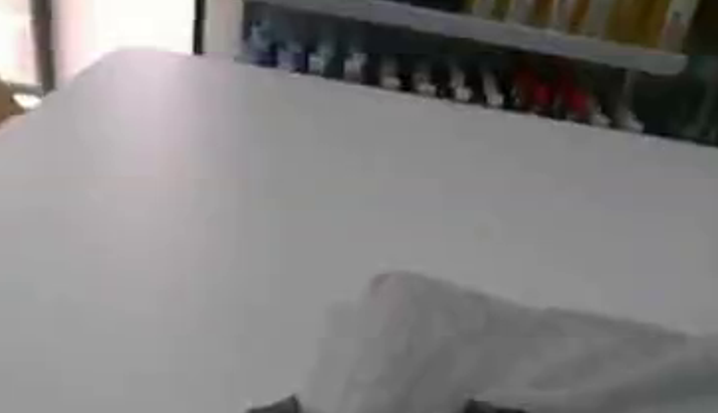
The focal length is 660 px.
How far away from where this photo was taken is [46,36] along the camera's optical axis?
77.14 inches

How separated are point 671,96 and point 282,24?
78.1 cm

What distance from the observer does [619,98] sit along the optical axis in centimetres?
135.1

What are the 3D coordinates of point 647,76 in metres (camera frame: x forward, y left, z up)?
(1.366, -0.587, 0.261)

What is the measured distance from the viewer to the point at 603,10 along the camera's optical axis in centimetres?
121.5

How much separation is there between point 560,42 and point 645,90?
0.276m

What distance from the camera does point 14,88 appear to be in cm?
200.0

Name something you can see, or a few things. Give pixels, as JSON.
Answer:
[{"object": "shirt", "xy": [665, 410]}]

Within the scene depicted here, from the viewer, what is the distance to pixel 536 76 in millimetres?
1328

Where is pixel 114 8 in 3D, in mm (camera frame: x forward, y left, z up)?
(1922, 704, 563)

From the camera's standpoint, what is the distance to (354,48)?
132.0 cm

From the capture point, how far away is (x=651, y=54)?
3.967 ft

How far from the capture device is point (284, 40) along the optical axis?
51.92 inches

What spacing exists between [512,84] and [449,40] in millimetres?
154
